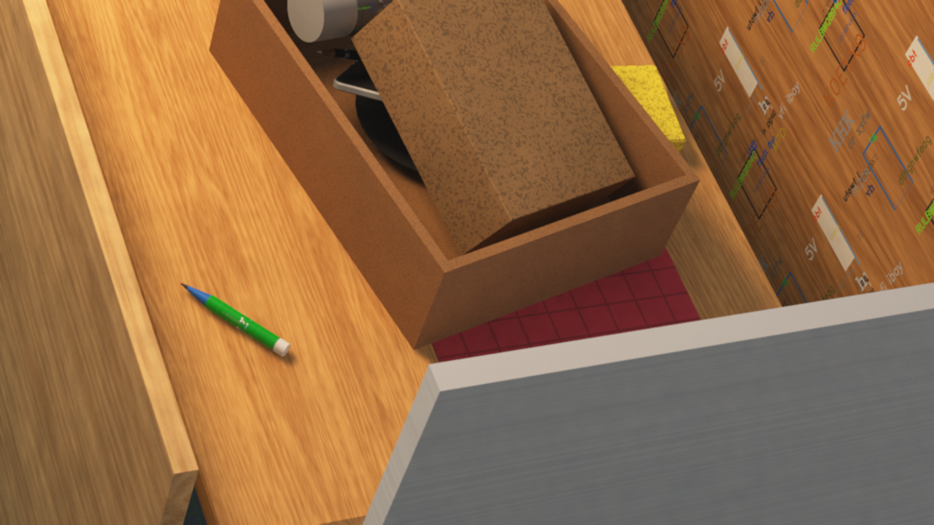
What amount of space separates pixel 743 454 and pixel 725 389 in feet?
0.372

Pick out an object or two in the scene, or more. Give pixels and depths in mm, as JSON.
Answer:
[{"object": "marker", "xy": [241, 321], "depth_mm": 1883}]

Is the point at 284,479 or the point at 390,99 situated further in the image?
the point at 390,99

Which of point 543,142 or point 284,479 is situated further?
point 543,142

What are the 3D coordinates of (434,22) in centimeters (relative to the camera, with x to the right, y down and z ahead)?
(-3.1, -22.5, 195.0)

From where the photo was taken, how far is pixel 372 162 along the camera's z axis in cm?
189.5

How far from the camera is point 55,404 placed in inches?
77.26

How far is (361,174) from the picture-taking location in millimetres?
1908

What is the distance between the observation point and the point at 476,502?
54.71 inches

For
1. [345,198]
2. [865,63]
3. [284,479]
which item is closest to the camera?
[284,479]

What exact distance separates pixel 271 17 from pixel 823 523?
2.377ft

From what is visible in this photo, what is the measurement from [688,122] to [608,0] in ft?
1.992

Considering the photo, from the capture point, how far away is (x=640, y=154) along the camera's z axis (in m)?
2.038

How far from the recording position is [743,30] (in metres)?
2.715

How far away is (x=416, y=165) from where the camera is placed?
1976 mm

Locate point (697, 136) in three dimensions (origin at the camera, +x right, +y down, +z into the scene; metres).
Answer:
(0.318, -0.173, 2.855)

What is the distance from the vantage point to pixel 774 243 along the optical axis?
8.898 feet

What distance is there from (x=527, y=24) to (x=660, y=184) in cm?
20.9
